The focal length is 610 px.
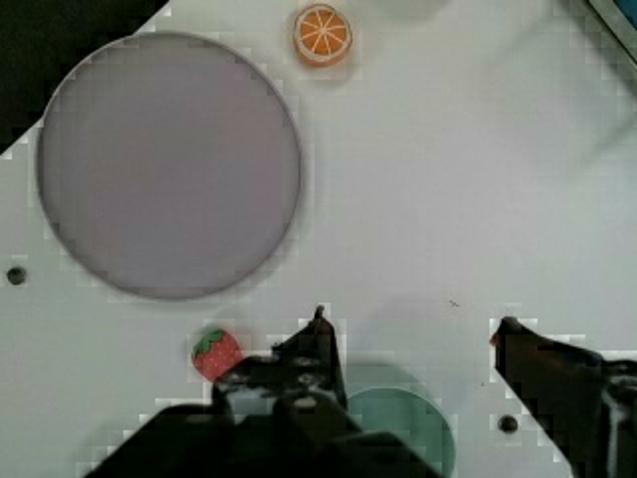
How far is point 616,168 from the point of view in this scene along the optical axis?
604 mm

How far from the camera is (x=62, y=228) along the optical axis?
0.543 meters

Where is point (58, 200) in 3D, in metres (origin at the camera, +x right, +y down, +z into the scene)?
(-0.231, -0.035, 0.542)

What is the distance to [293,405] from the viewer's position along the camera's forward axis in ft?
0.353

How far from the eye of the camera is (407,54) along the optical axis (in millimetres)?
587

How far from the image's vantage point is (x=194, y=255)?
0.555 metres

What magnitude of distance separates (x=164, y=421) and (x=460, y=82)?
0.544 m

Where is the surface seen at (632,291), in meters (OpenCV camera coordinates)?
(0.302, 0.051, 0.605)

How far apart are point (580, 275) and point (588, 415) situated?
1.655 feet

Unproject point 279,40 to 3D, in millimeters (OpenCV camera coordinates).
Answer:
(-36, -186, 575)

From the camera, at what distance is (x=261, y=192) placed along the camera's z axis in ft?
1.842

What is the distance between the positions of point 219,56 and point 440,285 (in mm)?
296

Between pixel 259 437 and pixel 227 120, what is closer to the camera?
pixel 259 437

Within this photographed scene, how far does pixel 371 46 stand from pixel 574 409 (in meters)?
0.495

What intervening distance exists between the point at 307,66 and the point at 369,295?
0.737ft

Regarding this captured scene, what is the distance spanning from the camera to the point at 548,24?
0.597 meters

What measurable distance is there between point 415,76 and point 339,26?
0.282 ft

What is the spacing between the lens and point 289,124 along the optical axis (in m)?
0.565

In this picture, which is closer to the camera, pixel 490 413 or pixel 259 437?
pixel 259 437

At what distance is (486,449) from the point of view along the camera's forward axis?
0.594m
